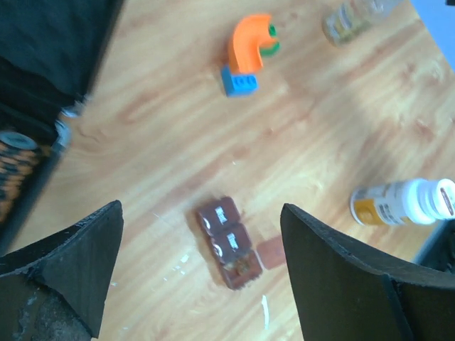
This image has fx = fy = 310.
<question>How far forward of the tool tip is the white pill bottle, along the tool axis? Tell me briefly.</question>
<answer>Around 9.4 centimeters forward.</answer>
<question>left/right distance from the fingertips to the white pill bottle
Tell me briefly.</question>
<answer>Approximately 22.4 centimeters to the right.</answer>
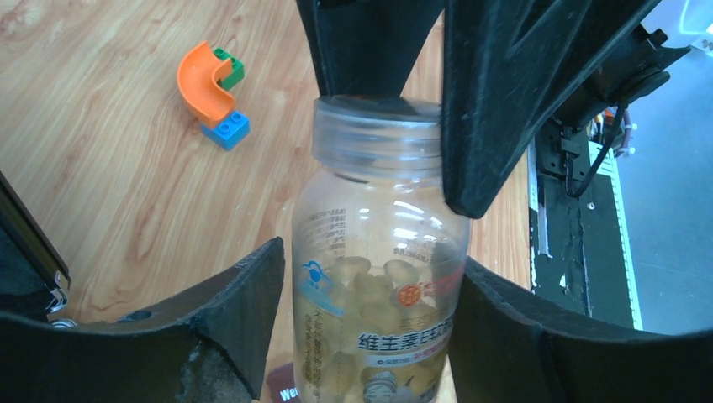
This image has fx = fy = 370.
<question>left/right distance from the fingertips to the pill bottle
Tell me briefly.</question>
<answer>Approximately 0.5 centimeters to the right.</answer>
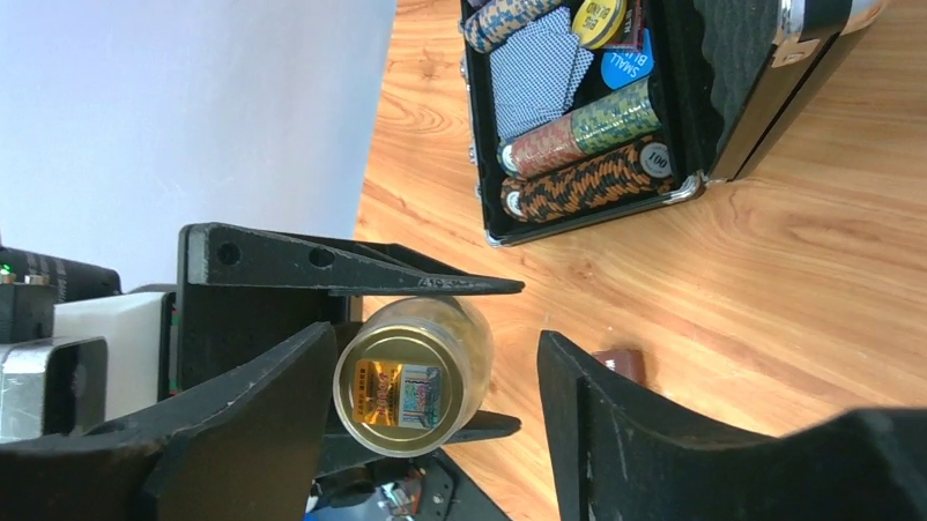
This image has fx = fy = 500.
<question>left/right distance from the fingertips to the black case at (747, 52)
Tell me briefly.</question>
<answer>Approximately 14.8 centimeters to the right.</answer>
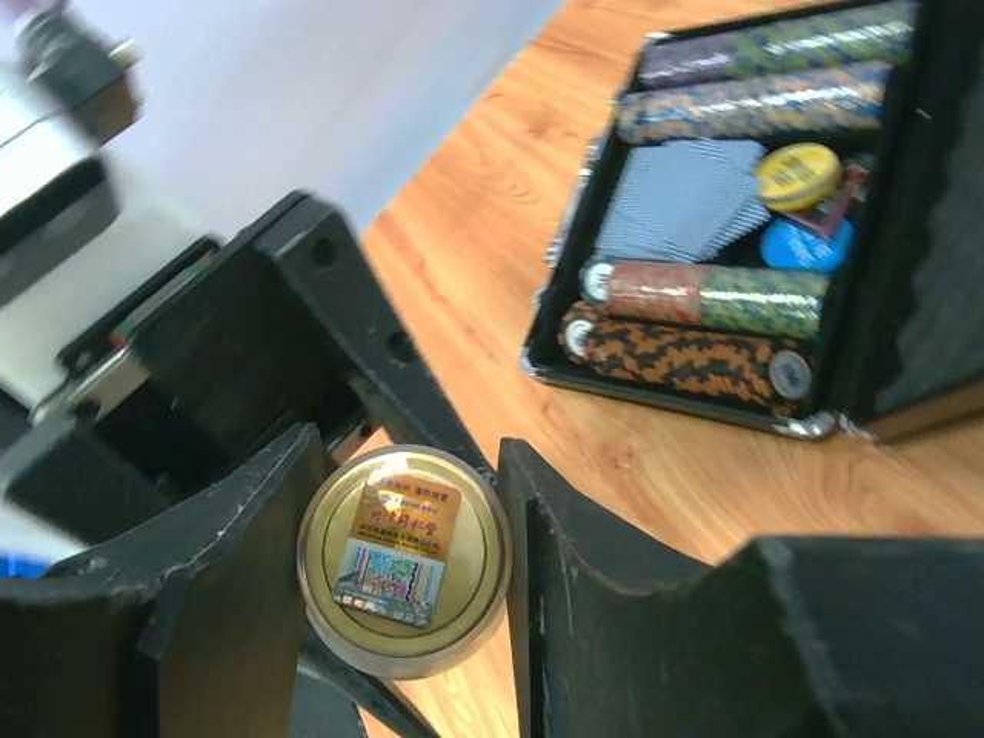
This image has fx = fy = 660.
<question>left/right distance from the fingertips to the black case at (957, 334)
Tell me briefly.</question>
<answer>Approximately 22.8 centimeters to the right.</answer>
